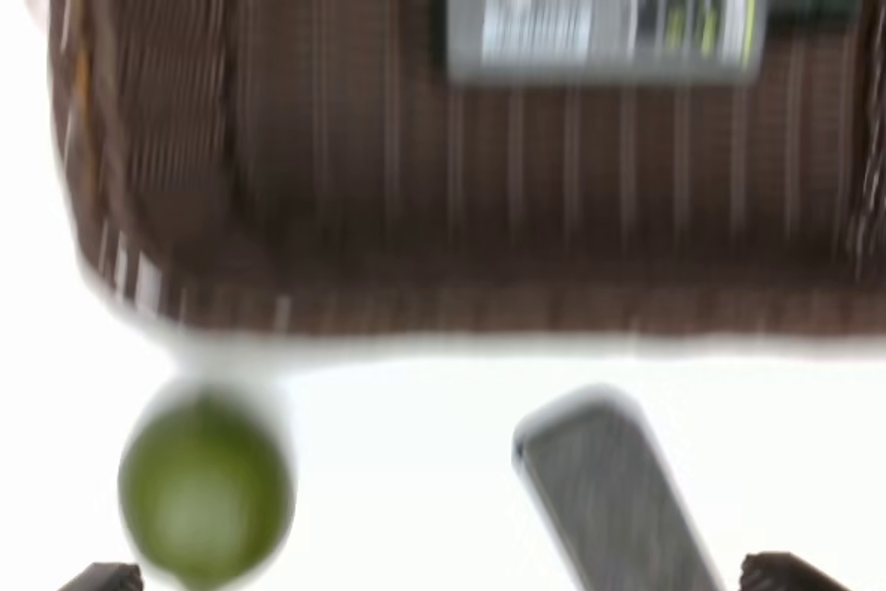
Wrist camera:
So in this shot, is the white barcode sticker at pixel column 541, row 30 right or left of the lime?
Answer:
right
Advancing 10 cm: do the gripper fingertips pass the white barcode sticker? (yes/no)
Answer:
no
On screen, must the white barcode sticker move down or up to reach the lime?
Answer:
down
